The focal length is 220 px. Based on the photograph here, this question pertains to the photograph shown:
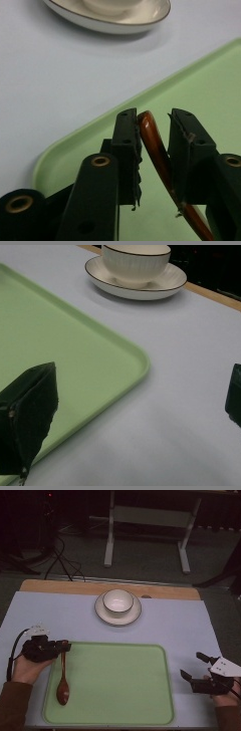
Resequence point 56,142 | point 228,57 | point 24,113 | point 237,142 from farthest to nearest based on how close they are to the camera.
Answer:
1. point 228,57
2. point 237,142
3. point 24,113
4. point 56,142

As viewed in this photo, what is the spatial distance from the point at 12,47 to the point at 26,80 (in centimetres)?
5.0

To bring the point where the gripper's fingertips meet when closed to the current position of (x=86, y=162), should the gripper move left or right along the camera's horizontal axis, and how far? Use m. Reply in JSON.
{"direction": "left", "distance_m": 0.027}

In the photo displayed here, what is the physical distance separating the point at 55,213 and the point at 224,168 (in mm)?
54

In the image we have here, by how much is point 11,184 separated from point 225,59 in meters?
0.300

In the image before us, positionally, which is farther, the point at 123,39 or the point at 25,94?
the point at 123,39

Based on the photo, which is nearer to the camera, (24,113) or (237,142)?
(24,113)

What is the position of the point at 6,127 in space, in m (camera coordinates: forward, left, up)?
(0.175, 0.088, -0.006)

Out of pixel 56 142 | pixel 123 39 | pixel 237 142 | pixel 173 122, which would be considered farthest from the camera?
pixel 123 39

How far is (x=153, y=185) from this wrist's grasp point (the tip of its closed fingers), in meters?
0.070

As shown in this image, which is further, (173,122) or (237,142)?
(237,142)

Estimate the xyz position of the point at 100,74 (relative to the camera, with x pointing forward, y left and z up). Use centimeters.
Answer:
(23.4, 2.0, 4.9)

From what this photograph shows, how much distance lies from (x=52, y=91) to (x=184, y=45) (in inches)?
7.88

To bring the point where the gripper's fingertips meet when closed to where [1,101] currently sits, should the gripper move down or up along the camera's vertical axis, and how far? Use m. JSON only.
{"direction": "up", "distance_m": 0.023}

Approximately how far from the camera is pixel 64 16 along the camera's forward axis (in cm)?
24.5

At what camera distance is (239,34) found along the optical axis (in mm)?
369

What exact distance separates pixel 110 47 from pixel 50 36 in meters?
0.069

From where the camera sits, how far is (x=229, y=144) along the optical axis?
0.210 m

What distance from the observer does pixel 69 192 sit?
0.072m

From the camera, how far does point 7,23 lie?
251mm

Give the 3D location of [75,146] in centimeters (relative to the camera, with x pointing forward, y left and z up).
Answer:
(17.1, 3.4, -2.1)

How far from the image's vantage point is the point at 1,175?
15.3 centimetres

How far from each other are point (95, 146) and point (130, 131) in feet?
0.311

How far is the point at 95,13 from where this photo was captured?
0.279 metres

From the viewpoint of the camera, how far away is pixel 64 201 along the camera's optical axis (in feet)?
0.228

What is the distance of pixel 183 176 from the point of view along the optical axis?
0.081 m

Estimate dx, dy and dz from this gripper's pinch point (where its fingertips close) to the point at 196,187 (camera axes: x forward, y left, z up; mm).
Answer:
(-34, -11, -17)
